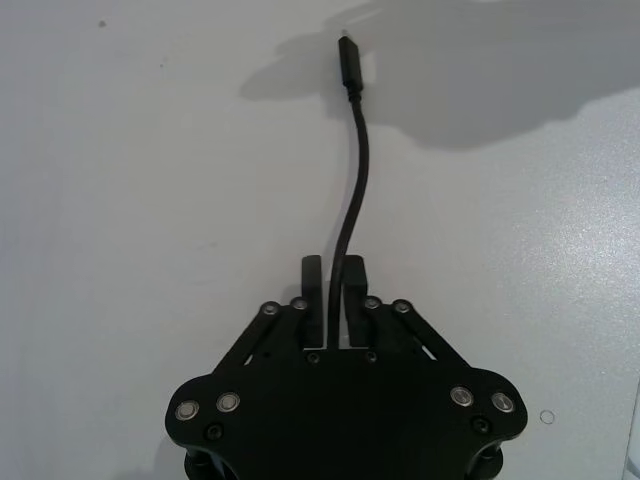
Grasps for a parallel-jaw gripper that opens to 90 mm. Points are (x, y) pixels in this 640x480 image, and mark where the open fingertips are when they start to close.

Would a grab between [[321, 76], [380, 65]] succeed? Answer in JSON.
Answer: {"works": true}

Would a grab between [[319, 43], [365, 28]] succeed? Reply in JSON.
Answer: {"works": false, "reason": "slips"}

